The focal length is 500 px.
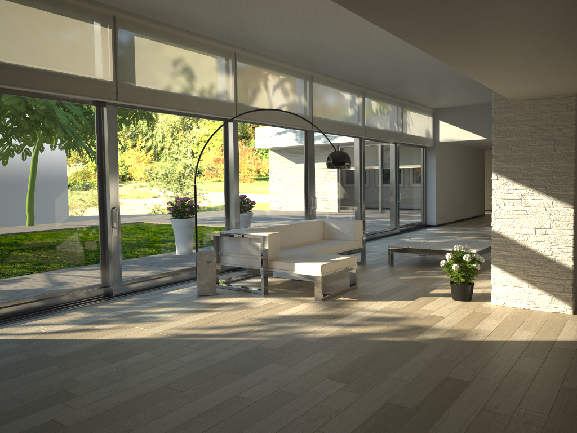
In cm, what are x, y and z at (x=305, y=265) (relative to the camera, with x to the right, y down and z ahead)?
(18, 58, 519)

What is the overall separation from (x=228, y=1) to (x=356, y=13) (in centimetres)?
325

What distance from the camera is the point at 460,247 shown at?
16.5 ft

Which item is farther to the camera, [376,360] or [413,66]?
[413,66]

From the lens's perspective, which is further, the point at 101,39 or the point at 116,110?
the point at 116,110

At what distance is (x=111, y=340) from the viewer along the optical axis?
154 inches

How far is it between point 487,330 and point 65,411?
3.11m

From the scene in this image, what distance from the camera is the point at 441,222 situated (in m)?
13.4

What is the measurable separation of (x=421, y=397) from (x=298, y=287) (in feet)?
10.1

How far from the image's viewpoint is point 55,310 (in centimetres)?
490

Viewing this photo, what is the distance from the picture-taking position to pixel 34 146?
15.8 feet

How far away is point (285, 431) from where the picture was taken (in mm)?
2448

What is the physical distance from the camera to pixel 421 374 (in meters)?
3.14

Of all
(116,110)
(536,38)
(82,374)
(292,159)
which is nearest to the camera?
(536,38)

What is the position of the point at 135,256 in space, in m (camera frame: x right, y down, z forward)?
(-1.73, 0.52, 5.67)

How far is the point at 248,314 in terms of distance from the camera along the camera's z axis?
183 inches

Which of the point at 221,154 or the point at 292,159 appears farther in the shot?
the point at 292,159

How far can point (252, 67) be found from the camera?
23.0 ft

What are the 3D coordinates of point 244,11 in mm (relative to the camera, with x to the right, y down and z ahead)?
(-468, -2126, 5355)

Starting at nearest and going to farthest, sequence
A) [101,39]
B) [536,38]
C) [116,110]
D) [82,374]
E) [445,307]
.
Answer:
[536,38] < [82,374] < [445,307] < [101,39] < [116,110]

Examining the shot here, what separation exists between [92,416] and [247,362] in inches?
42.1

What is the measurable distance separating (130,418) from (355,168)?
7627mm

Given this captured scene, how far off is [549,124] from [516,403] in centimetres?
276
